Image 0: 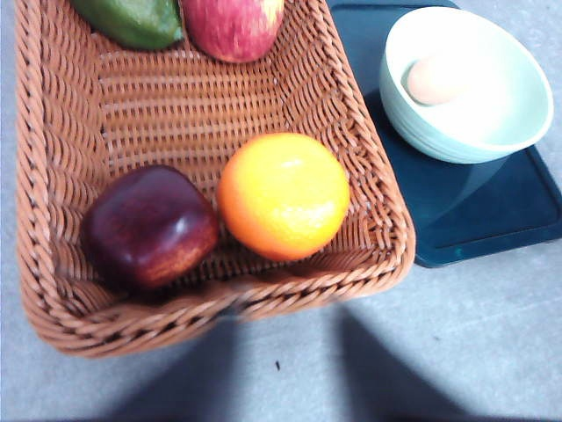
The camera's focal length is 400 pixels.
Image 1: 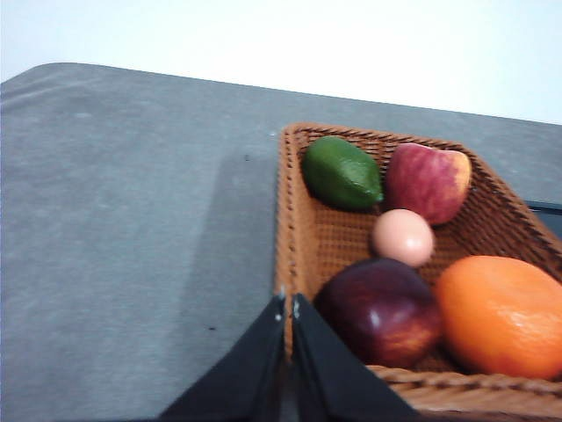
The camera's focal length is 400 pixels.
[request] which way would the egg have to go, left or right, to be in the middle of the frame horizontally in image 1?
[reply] left
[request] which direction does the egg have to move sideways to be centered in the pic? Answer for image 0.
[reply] left
